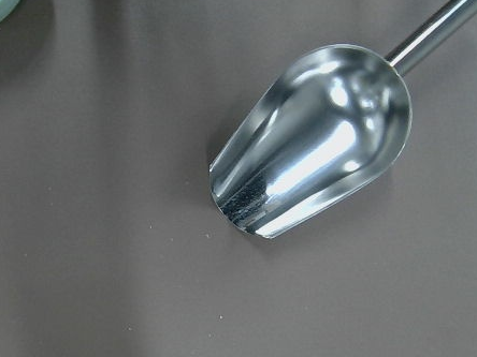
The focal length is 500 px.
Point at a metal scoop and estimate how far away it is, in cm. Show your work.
Pixel: (311, 139)
Edge pixels: (309, 53), (405, 140)
Size in the image = sqrt((405 - 309)^2 + (140 - 53)^2) = 130 px
Actual size ≈ 8.9 cm
Distance = focal length * actual size / size in the image = 500 * 8.9 / 130 = 34.2 cm
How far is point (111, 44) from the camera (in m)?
0.381
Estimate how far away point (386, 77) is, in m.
0.339
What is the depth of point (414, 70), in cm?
37.5
